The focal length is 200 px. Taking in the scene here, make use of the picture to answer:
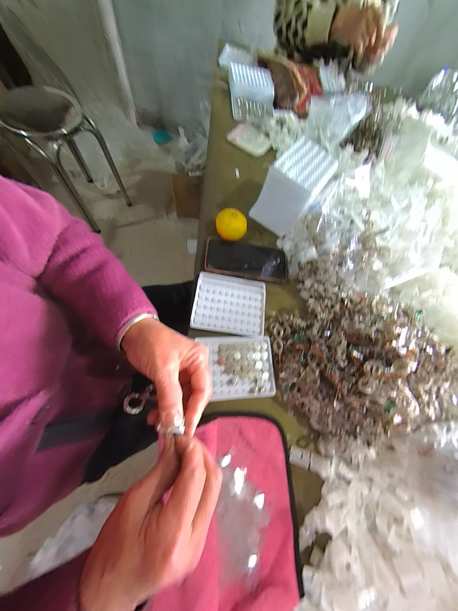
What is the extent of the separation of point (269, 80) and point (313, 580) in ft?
3.547

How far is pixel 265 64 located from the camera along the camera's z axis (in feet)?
1.976

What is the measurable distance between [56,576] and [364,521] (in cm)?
35.6

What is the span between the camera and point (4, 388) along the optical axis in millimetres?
182

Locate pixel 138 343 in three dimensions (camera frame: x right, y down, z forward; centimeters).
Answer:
(-9.8, 4.1, 21.3)

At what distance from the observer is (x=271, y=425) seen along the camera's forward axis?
0.315 metres

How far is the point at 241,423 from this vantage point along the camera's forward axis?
0.308 metres

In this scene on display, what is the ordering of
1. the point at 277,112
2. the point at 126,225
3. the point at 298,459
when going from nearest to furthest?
the point at 298,459 → the point at 277,112 → the point at 126,225

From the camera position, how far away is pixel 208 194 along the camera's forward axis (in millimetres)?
441

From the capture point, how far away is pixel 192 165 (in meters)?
1.011

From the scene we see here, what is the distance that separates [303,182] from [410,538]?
0.528m

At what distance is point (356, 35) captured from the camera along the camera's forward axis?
72.0 centimetres

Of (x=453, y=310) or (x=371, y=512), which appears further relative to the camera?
(x=453, y=310)

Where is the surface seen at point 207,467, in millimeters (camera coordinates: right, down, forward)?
(-20, 156, 190)

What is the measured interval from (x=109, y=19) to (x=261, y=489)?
8.219 ft

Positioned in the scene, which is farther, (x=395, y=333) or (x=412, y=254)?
(x=412, y=254)

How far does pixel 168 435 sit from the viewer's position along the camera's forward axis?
201 mm

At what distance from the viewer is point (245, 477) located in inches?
11.20

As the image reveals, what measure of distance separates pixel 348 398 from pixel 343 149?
2.121 feet

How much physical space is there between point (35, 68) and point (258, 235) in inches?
72.04

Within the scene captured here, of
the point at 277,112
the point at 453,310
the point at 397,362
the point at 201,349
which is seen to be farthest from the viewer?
the point at 277,112

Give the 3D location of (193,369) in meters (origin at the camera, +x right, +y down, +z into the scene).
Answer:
(-0.041, 0.074, 0.228)

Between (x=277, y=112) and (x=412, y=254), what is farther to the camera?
(x=277, y=112)
